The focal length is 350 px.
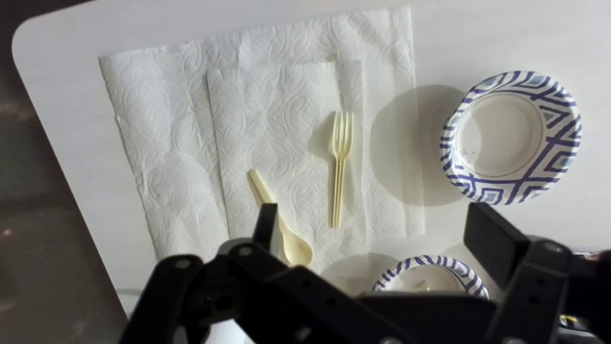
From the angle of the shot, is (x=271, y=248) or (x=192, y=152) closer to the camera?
(x=271, y=248)

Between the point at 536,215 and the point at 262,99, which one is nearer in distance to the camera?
the point at 262,99

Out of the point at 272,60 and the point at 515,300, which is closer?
the point at 515,300

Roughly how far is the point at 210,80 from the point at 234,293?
13.37 inches

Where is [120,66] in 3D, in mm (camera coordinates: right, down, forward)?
(-217, -126, 407)

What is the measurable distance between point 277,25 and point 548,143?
338 mm

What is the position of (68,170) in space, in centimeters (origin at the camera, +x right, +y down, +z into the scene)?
(-30.3, -0.4, 44.6)

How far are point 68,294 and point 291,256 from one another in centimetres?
127.3

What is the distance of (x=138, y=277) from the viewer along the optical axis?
1.599 ft

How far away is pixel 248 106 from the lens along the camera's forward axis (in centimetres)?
41.2

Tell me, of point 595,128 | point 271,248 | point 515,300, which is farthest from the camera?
point 595,128

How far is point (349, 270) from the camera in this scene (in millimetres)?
471

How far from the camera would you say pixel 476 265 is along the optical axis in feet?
1.53

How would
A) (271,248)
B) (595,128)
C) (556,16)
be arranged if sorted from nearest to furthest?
(271,248), (556,16), (595,128)

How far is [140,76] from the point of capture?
410 mm

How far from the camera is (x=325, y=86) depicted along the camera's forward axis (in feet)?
1.33

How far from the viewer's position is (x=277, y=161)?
0.43 m

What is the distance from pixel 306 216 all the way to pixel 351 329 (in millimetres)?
379

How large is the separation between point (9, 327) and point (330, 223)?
5.234ft

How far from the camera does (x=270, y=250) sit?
12.7 cm

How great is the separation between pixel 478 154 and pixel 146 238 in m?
0.44

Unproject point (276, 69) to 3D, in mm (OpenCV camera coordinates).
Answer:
(-36, -120, 401)

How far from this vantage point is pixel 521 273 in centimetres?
9.5
